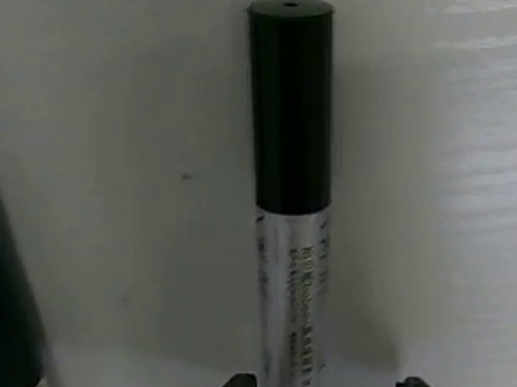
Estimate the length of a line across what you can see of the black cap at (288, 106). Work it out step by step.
Real span ≈ 1.2 cm
Edge pixels: (254, 106), (331, 106)
Apparent span = 331 - 254 = 77 px
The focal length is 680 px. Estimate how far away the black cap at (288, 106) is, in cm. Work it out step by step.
Distance = focal length × real span / apparent span = 680 × 1.2 / 77 = 10.6 cm
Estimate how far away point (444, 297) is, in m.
0.142
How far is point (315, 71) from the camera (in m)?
0.105
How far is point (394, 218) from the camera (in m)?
0.131
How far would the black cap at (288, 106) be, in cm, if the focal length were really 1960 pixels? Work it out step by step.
Distance = focal length × real span / apparent span = 1960 × 1.2 / 77 = 30.5 cm
